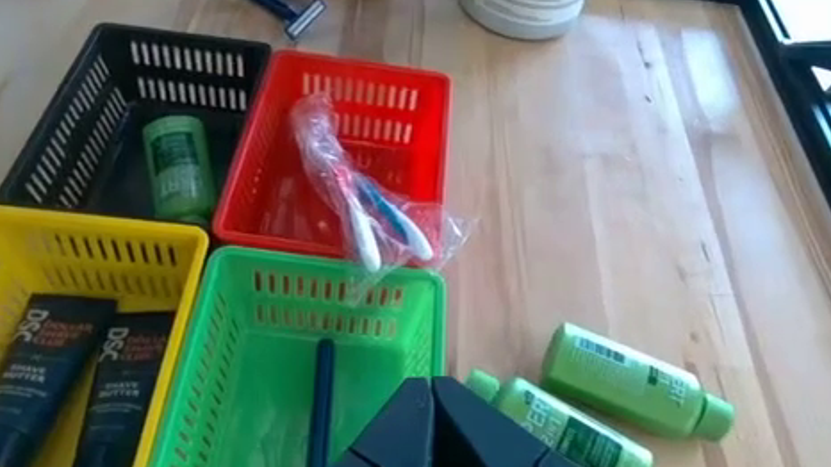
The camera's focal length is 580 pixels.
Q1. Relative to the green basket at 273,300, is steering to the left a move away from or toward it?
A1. toward

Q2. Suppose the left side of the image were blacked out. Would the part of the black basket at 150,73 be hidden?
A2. yes

